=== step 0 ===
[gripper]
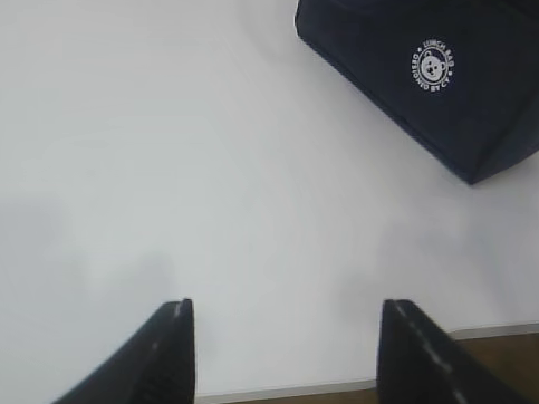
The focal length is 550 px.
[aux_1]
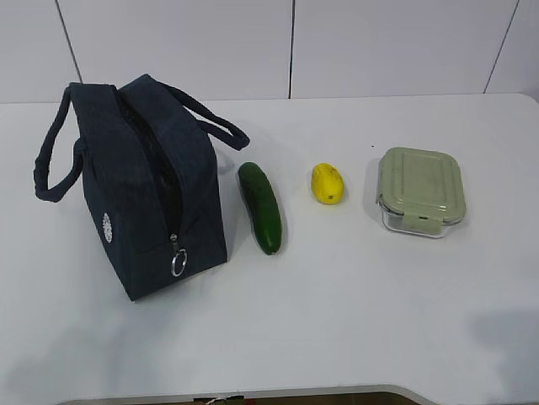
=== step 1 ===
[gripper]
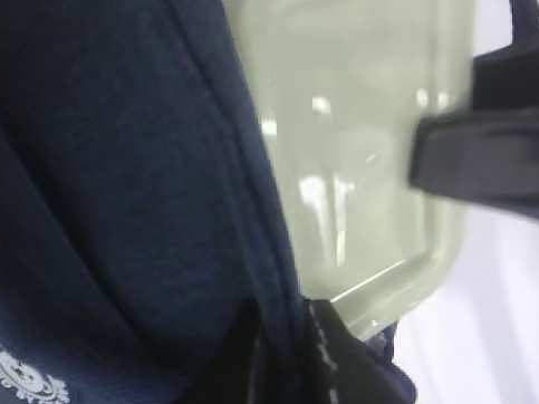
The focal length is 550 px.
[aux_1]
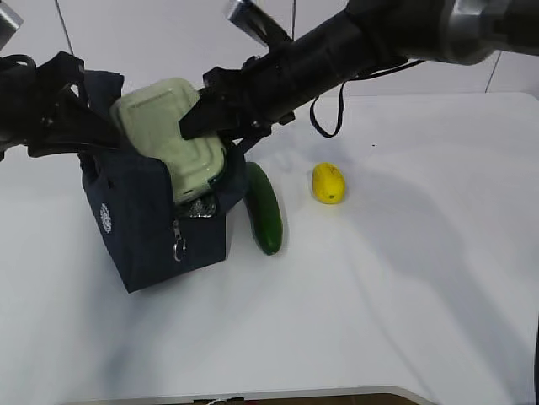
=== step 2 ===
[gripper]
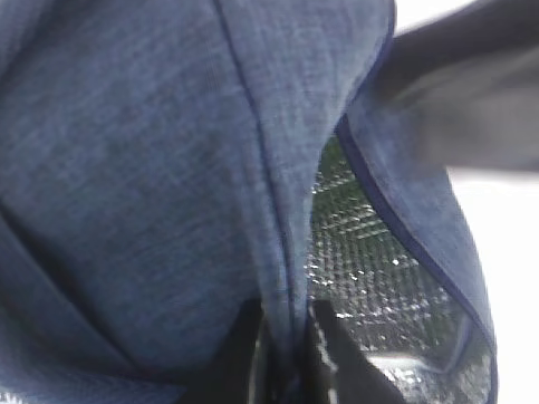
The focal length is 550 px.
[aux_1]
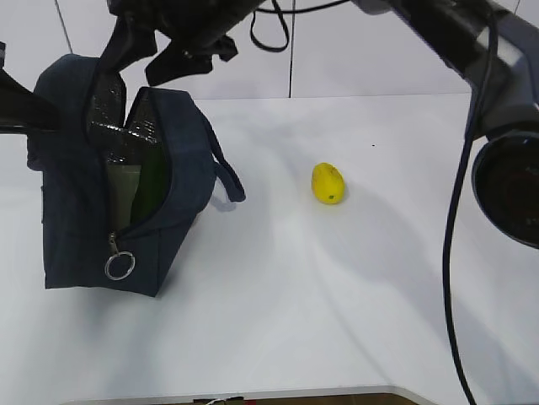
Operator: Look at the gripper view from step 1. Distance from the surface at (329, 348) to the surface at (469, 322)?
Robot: 12.2 in
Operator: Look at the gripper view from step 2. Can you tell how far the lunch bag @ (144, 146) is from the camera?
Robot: 4.2 in
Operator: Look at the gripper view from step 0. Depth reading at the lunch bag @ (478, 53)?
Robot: 12.0 in
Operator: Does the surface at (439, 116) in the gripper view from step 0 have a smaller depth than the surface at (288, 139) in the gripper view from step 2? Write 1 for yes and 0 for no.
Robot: 0
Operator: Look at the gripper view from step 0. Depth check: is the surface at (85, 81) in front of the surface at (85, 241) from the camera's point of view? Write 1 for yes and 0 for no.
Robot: 0
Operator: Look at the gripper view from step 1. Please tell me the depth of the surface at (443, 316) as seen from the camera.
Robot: 14.0 in
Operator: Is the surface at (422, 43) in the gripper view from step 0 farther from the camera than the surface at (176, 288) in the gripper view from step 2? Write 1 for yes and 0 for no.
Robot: 1
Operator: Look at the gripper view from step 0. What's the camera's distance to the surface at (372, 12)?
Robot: 13.4 in
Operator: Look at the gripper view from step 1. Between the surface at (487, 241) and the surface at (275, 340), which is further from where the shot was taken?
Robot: the surface at (487, 241)
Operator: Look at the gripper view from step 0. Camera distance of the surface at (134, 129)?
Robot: 15.3 in
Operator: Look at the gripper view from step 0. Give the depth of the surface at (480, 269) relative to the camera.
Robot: 13.1 in
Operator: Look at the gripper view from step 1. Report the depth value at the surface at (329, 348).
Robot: 3.6 in
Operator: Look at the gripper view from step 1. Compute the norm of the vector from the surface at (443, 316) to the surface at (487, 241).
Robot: 2.9 in
